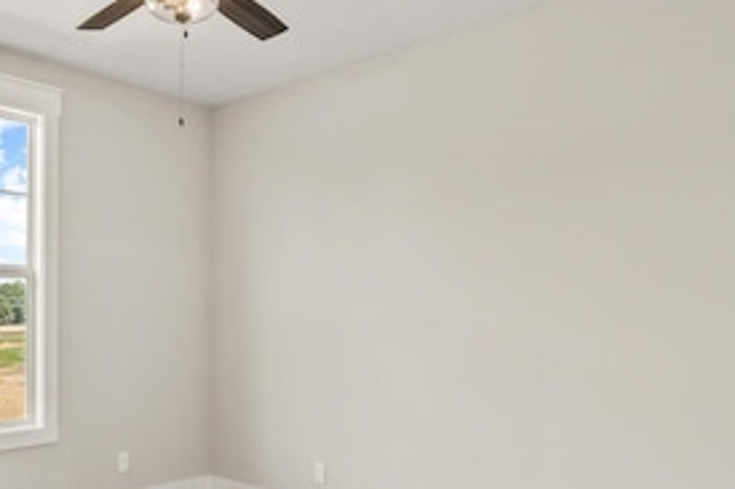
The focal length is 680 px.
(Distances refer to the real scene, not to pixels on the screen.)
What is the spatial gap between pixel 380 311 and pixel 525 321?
2.58 feet

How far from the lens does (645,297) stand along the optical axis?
124 inches

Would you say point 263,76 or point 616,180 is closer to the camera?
point 616,180

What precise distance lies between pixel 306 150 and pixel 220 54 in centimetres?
79

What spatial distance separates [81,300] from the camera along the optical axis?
3763 millimetres

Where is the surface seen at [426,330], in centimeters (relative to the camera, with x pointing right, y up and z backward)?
(27, -46, -370)

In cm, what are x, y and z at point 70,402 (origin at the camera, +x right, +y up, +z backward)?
(-174, -93, -364)

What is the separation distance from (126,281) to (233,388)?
3.39 feet

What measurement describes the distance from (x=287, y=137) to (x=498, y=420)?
6.86 ft

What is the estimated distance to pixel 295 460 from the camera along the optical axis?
4.10m

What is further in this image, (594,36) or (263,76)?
(263,76)

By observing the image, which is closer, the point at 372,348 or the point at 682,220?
the point at 682,220

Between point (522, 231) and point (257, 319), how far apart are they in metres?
1.74

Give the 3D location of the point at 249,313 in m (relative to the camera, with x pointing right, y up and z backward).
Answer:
(-0.79, -0.46, -4.40)

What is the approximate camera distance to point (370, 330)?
3.89 metres

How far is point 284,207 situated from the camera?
14.1ft

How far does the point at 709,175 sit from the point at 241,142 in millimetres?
2619

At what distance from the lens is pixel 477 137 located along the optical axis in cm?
364

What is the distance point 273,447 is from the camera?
4198 millimetres

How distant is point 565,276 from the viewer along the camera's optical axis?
334 centimetres

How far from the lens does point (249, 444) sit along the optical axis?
431 cm
